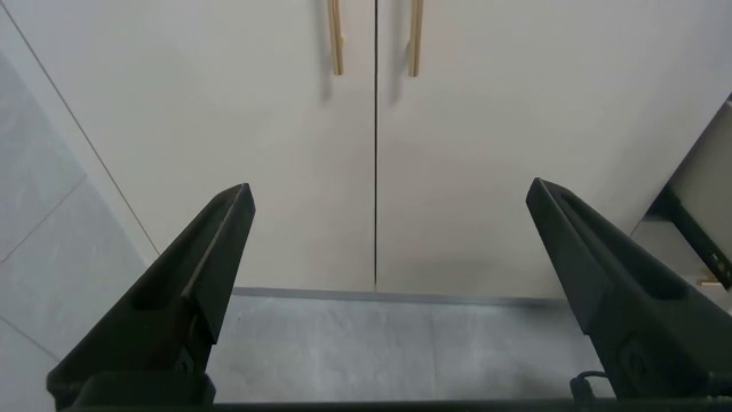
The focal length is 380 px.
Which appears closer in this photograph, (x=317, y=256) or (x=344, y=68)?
(x=344, y=68)

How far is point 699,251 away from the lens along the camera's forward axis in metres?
0.528

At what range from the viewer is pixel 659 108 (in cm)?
40.9

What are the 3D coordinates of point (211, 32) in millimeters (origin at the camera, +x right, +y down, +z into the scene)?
(-157, -180, 378)

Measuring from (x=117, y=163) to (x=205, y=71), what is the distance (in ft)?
0.679

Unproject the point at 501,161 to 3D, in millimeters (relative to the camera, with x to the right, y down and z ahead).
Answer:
(169, -60, 465)

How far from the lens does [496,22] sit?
1.169 ft

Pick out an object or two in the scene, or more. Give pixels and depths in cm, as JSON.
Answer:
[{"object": "cabinet doors", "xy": [383, 136], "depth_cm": 44.8}]

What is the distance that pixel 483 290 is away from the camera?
64.9 centimetres

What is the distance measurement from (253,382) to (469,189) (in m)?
0.523

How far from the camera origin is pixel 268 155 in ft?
1.562

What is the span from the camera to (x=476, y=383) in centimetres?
67.5

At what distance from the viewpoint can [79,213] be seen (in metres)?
0.528

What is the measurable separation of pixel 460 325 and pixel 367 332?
0.600ft

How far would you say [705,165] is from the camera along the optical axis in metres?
0.469

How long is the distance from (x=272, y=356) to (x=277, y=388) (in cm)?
6.0

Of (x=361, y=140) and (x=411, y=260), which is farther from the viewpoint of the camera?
(x=411, y=260)

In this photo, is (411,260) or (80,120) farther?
(411,260)
